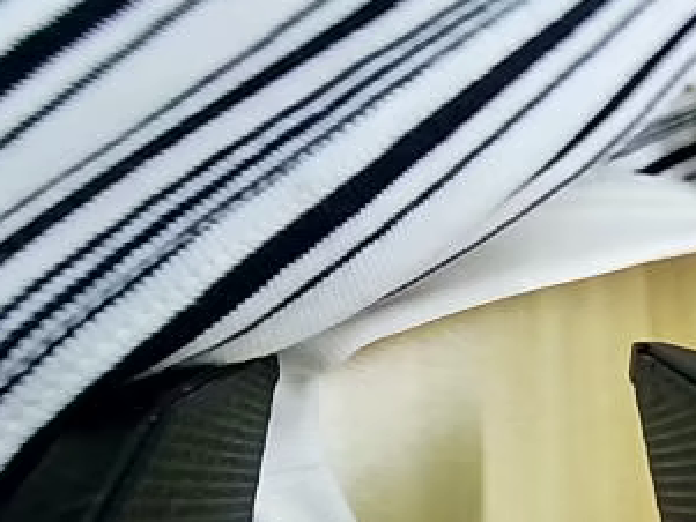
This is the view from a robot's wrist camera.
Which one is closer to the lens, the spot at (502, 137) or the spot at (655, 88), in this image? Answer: The spot at (502, 137).
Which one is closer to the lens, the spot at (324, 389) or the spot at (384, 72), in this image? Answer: The spot at (384, 72).
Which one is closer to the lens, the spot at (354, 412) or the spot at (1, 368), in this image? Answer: The spot at (1, 368).
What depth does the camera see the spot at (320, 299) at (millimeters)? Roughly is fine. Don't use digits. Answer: Ninety-two millimetres.
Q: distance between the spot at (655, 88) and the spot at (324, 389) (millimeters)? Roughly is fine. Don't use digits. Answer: Eighty-two millimetres.
